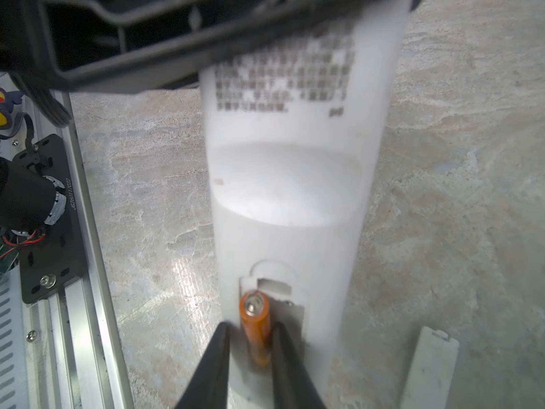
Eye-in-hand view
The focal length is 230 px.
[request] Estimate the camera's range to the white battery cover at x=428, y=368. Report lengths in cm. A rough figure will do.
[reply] It's 18 centimeters away.
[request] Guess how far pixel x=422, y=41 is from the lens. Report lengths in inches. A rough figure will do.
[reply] It's roughly 11 inches from the lens.
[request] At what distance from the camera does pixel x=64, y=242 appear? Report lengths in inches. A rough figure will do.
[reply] I'd estimate 9 inches.
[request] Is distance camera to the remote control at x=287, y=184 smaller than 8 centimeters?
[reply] yep
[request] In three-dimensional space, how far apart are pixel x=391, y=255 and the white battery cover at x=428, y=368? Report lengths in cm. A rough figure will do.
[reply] About 8 centimeters apart.
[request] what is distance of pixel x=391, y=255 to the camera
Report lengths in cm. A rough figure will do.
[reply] 21 centimeters, roughly.
